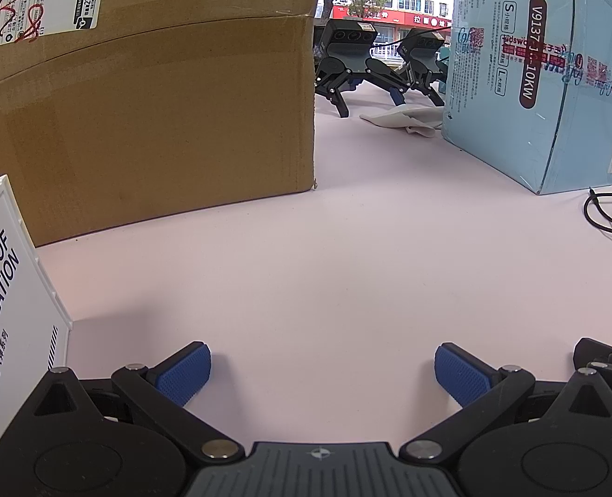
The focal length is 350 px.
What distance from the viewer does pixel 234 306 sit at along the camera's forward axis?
0.184 m

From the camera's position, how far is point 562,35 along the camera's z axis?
0.209 metres

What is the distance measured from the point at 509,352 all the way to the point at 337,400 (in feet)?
0.304

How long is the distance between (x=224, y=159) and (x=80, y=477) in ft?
0.773

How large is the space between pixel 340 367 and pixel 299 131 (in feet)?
0.581

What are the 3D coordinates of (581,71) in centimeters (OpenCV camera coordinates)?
(26.1, -17.6, 22.3)

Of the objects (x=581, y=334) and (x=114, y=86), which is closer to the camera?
(x=581, y=334)

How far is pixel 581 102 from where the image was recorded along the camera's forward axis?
0.806 feet

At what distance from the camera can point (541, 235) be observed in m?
0.240

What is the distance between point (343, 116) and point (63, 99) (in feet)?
1.317

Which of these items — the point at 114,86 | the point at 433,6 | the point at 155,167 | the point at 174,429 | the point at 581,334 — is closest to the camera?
the point at 174,429

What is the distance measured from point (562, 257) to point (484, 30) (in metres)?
0.259

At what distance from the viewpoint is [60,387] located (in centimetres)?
7.2

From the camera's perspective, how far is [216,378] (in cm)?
14.5

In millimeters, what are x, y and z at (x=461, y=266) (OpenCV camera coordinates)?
(100, 11, 208)

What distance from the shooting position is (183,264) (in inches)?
8.40

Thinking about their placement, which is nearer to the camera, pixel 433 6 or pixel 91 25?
pixel 91 25

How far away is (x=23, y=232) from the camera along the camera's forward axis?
12.9 cm

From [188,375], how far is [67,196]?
0.643 feet

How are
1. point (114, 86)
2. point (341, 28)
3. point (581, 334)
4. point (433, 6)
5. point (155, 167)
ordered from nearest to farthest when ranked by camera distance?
point (581, 334) < point (114, 86) < point (155, 167) < point (341, 28) < point (433, 6)

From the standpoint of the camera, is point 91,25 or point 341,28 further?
point 341,28

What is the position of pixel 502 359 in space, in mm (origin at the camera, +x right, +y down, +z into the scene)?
(98, 55, 147)

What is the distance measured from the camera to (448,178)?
1.049 ft
